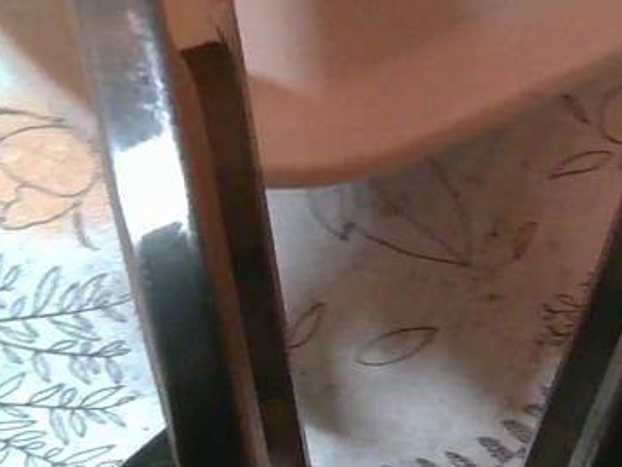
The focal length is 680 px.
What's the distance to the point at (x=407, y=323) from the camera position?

10 cm.

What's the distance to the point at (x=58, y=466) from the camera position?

12 cm.

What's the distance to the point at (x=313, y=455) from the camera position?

11 cm.

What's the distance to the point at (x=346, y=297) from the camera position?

10 cm.

